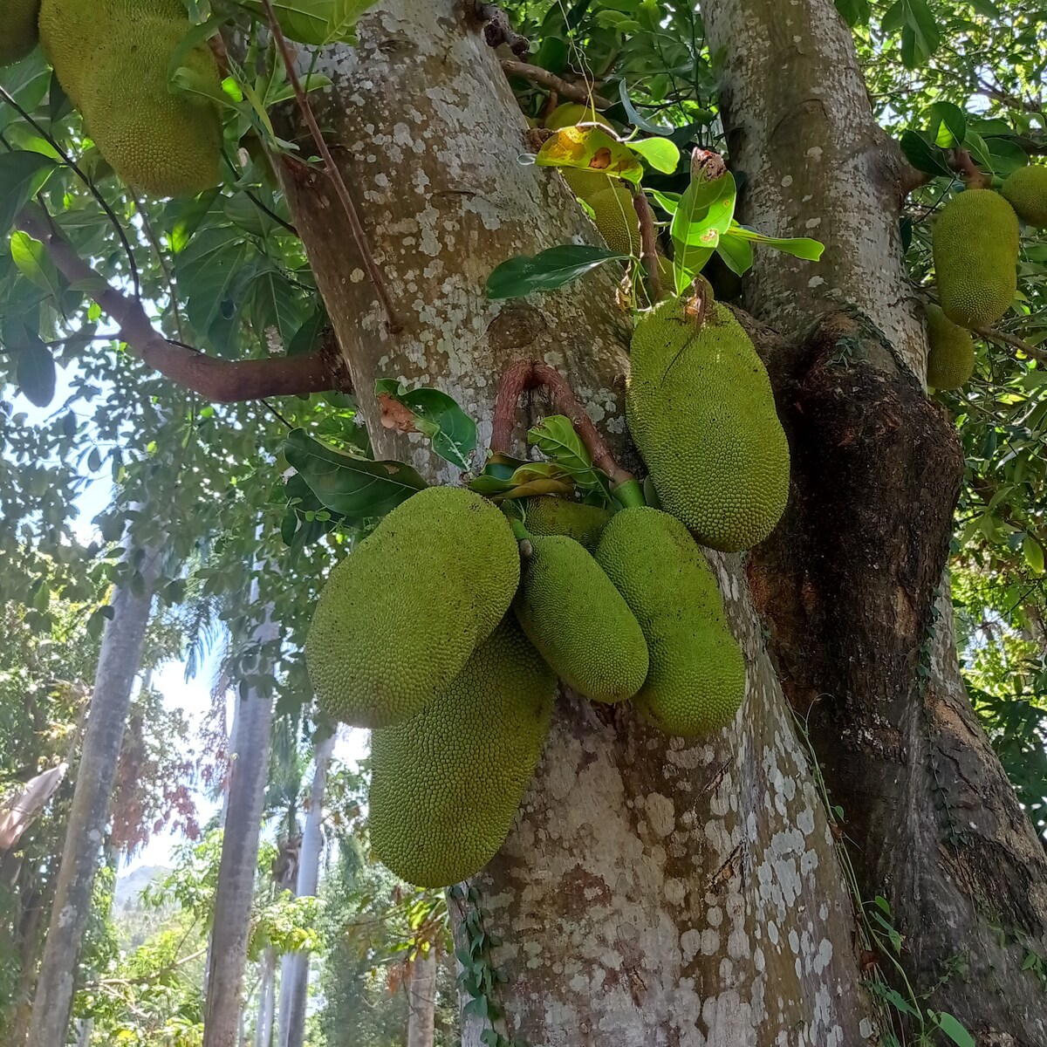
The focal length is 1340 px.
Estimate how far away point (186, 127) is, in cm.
177.9
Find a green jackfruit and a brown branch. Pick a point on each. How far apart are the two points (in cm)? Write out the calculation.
Green jackfruit: pixel (461, 764), depth ≈ 145.0 cm
Brown branch: pixel (172, 352), depth ≈ 213.9 cm
Difference in the image plane ≈ 72.9 cm
Depth difference = 213.9 - 145.0 = 68.9 cm
Distance = √(difference in the image plane² + depth difference²) = √(72.9² + 68.9²) = 100.3 cm
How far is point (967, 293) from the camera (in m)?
2.475
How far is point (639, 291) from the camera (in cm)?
193.9
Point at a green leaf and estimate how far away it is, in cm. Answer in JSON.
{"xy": [350, 477], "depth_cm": 164.8}
